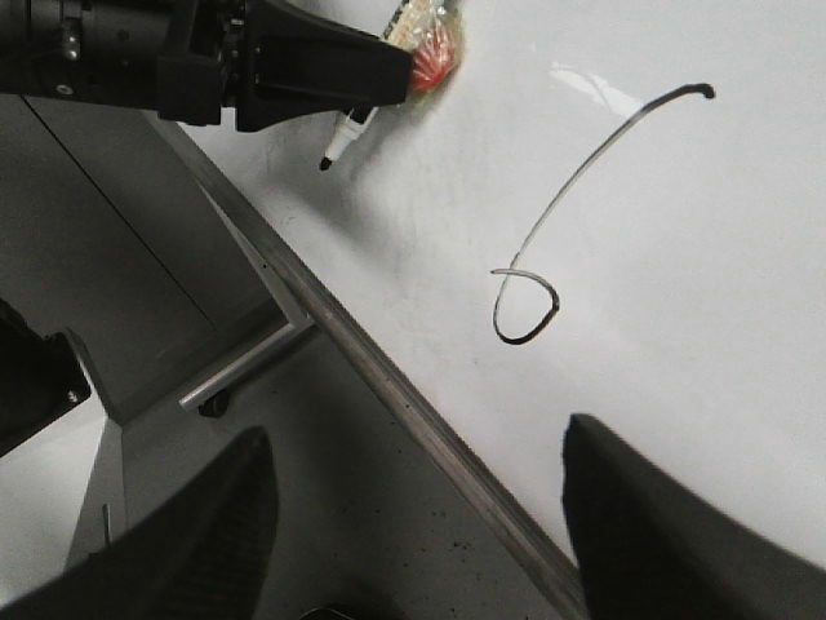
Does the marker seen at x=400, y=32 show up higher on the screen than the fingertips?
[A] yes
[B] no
A
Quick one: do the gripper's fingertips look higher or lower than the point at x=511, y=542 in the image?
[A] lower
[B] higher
B
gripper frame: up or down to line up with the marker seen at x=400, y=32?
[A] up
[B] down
A
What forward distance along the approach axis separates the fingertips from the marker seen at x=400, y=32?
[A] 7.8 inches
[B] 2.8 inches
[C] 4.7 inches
A
